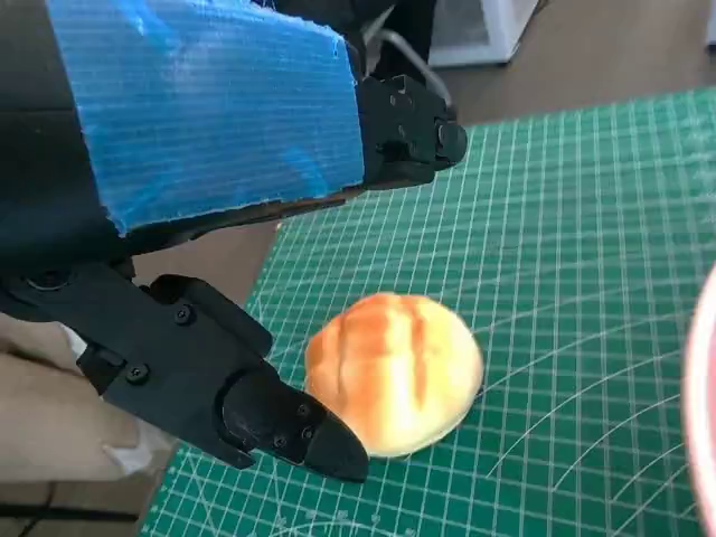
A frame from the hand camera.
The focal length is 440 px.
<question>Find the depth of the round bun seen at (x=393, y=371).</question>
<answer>approximately 17.5 centimeters</answer>
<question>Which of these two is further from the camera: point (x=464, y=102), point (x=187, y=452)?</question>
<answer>point (x=464, y=102)</answer>
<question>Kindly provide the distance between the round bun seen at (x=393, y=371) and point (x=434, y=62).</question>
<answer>approximately 165.7 centimeters</answer>
